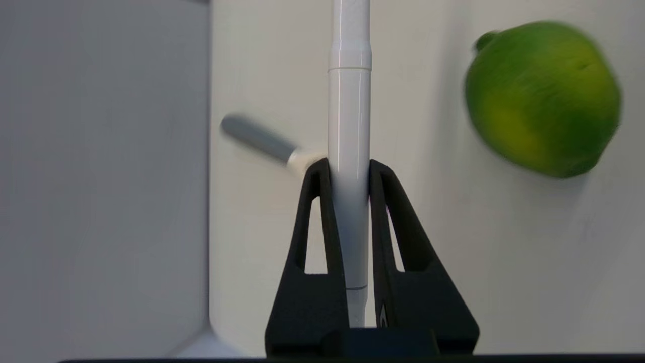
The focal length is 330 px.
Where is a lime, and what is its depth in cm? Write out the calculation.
Pixel: (542, 92)
Edges: (522, 166), (565, 24)
Span in pixels = sqrt((565 - 522)^2 + (166 - 24)^2) = 148 px
Actual span ≈ 7.0 cm
Depth = focal length * actual span / span in pixels = 330 * 7.0 / 148 = 15.6 cm
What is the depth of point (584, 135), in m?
0.154
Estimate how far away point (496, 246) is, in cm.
23.6
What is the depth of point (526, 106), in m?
0.155
